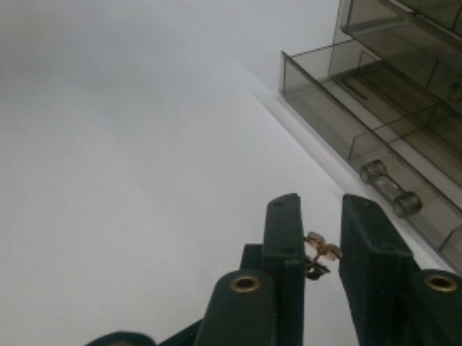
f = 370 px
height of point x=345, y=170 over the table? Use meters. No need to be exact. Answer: Its height is 0.00 meters.
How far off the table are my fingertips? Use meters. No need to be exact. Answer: The drop is 0.06 meters.
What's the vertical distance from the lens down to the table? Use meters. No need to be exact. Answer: The camera is at 0.15 meters.
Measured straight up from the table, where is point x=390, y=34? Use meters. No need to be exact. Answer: Its height is 0.05 meters.
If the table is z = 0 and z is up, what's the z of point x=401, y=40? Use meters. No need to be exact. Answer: Its height is 0.05 meters.
